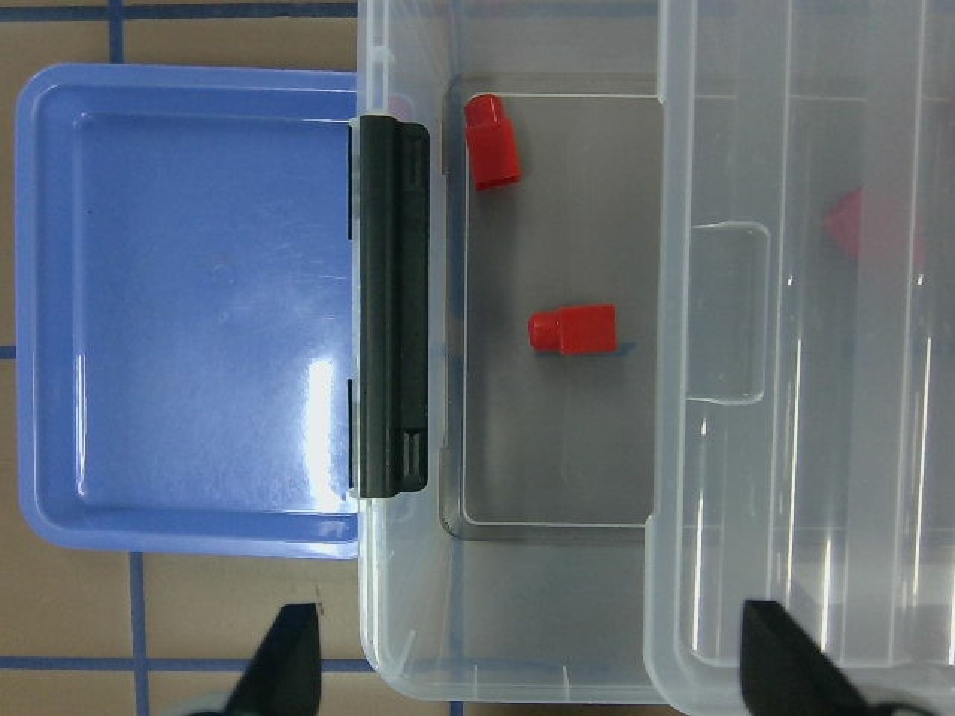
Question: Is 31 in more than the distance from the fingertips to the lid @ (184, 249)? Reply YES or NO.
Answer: YES

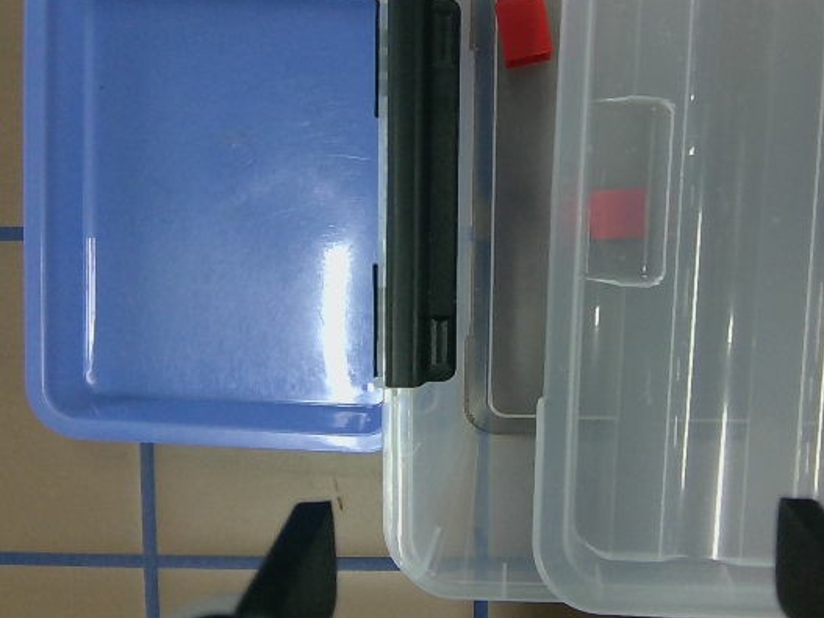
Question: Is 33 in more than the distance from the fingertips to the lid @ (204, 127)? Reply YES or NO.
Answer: YES

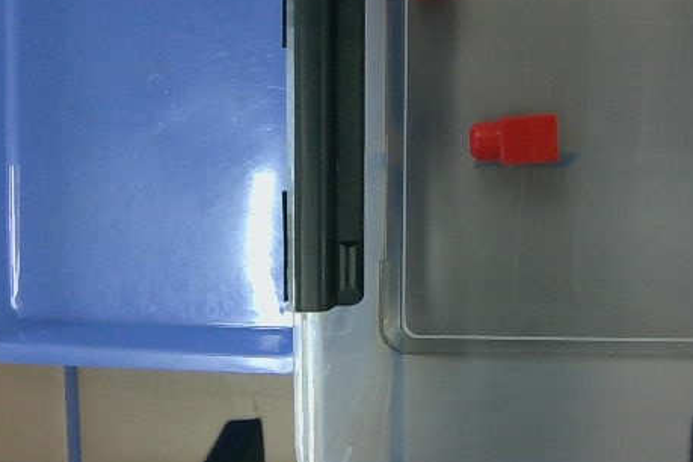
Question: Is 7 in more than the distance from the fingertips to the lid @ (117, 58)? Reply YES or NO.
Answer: NO

